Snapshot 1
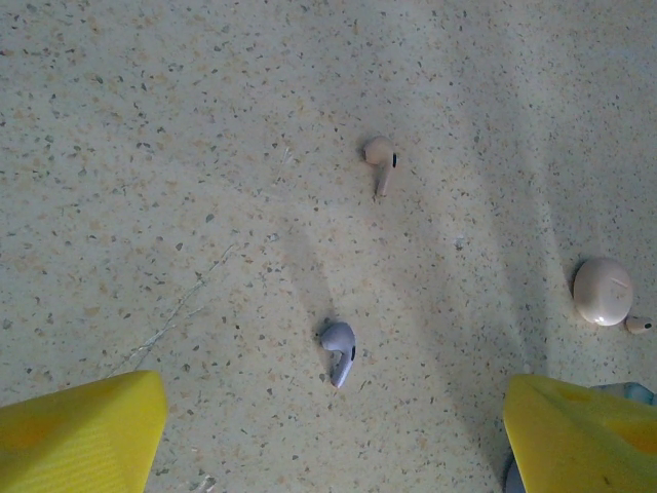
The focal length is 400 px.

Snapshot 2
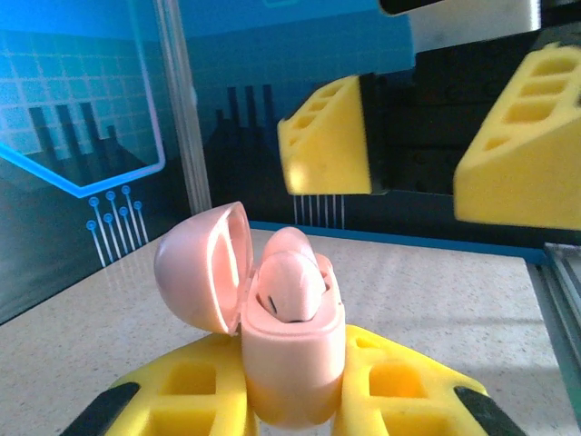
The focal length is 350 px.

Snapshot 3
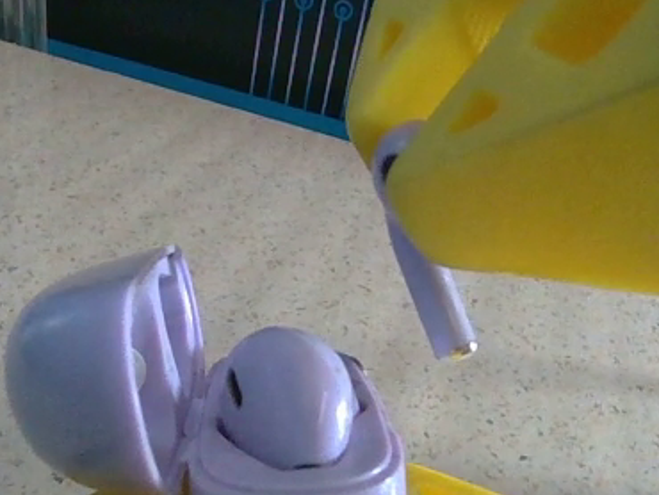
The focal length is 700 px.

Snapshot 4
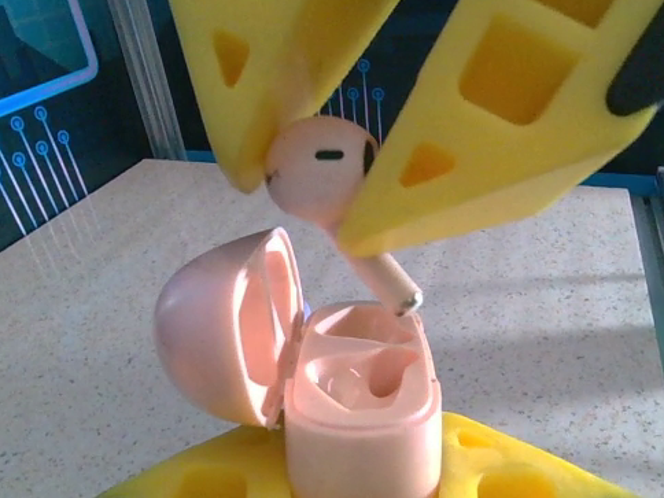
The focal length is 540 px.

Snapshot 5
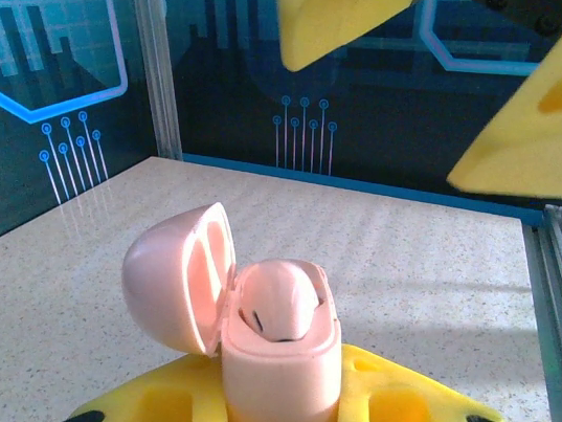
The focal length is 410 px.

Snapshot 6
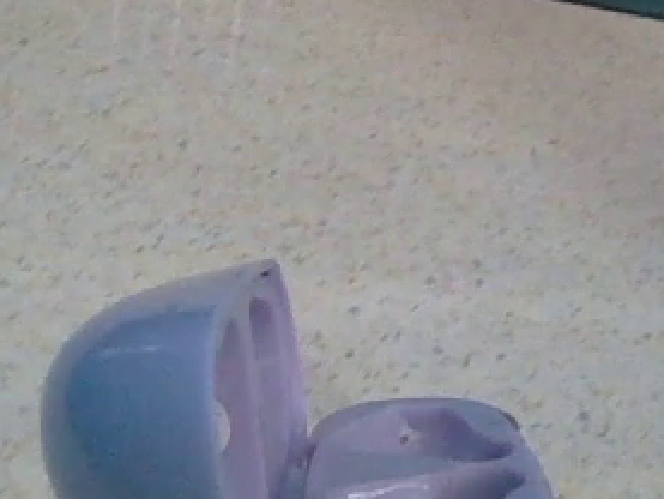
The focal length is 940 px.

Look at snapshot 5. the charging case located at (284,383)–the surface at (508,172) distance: 4.8 cm
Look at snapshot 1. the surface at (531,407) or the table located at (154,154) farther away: the table located at (154,154)
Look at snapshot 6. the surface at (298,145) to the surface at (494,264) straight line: 10.8 cm
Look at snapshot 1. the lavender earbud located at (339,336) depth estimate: 19.7 cm
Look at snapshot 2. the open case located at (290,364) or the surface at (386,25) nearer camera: the open case located at (290,364)
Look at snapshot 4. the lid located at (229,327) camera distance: 6.3 cm
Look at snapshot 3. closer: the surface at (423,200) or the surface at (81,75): the surface at (423,200)
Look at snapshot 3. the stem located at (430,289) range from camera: 9.1 cm
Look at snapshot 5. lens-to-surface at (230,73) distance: 78.0 cm
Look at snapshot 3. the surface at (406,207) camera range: 8.1 cm
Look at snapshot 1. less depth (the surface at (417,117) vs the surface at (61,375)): the surface at (61,375)
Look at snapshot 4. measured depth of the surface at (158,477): 6.8 cm
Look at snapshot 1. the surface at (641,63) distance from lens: 35.2 cm
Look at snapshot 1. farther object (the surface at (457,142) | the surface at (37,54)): the surface at (457,142)
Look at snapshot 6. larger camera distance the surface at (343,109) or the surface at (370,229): the surface at (343,109)
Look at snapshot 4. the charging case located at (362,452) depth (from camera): 6.0 cm
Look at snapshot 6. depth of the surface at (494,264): 40.4 cm
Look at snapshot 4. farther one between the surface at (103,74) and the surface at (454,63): the surface at (103,74)
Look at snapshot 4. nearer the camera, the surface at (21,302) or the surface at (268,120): the surface at (268,120)
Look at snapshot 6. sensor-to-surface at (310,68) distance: 48.9 cm
